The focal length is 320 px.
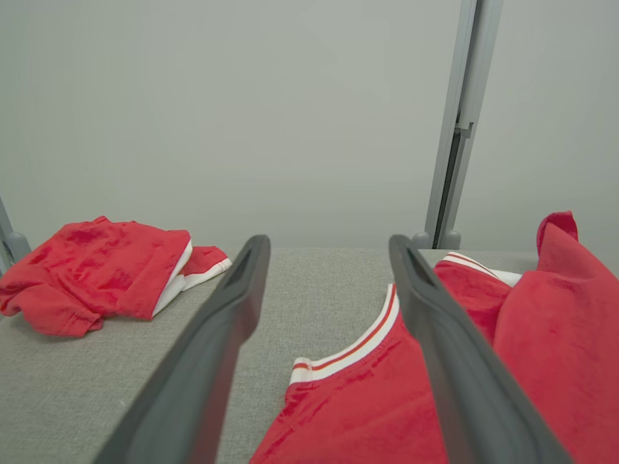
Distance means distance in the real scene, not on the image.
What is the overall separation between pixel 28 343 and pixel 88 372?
0.289 feet

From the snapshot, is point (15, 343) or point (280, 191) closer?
point (15, 343)

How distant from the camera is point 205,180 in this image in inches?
28.33

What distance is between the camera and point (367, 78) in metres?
0.623

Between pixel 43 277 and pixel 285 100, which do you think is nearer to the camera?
pixel 43 277

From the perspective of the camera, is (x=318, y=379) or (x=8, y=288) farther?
(x=8, y=288)

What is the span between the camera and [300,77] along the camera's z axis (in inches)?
24.77

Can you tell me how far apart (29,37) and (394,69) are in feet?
2.285

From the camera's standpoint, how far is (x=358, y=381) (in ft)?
0.728

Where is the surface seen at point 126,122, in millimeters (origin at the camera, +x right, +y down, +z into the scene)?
(-372, -223, 677)

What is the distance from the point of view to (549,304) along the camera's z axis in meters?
0.245

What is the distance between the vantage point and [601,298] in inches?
9.12

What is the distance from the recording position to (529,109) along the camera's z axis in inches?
24.83

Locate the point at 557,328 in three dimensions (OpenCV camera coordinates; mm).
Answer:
(198, 77, 224)

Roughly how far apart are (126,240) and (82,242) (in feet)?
0.201

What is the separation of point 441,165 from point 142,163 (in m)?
0.656

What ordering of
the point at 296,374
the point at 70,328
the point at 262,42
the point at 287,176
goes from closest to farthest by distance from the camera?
the point at 296,374 → the point at 70,328 → the point at 262,42 → the point at 287,176

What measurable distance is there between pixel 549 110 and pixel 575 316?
1.966 feet

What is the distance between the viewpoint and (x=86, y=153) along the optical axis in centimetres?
70.6

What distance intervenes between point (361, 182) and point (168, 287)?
490 millimetres

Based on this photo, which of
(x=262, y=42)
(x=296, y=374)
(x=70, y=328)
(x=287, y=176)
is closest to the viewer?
(x=296, y=374)

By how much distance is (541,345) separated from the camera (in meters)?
0.211

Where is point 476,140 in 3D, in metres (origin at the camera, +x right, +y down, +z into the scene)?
(0.371, -0.205, 0.666)
